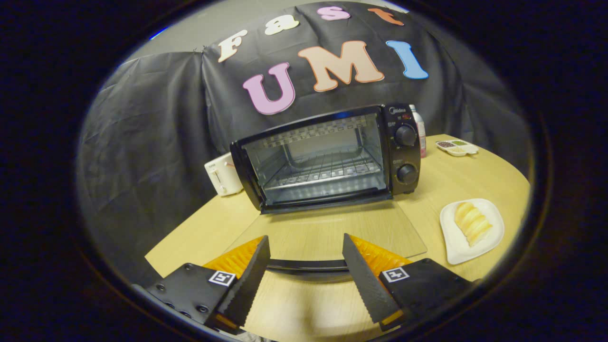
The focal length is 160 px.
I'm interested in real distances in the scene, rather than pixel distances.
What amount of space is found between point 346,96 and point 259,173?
570 mm

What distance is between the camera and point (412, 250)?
16.4 cm

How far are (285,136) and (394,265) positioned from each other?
0.263 metres

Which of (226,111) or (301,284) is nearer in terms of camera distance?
(301,284)

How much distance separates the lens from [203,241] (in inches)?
12.36

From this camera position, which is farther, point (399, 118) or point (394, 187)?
point (394, 187)

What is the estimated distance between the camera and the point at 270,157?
36.8cm

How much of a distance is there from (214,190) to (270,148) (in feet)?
2.247

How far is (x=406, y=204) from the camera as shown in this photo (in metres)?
0.262

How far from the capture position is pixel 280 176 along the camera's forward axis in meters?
0.395

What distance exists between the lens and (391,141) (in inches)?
8.76

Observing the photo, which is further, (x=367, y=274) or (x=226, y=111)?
(x=226, y=111)

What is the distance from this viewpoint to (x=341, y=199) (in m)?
0.292

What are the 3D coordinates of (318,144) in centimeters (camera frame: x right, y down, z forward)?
(3.0, -11.8, 47.4)

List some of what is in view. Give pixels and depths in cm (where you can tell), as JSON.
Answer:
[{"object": "wooden table", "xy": [475, 181]}, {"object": "dark door handle", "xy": [306, 266]}, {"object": "small white tray", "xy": [457, 147]}, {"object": "black toaster oven", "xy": [327, 156], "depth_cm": 46.7}, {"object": "white plate", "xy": [456, 249]}, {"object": "white toaster", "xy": [223, 175], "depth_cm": 53.6}]

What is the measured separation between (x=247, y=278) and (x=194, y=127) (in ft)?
3.331

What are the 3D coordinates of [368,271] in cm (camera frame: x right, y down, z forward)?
(3.7, 6.7, 7.3)

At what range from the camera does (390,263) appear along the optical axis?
80 mm
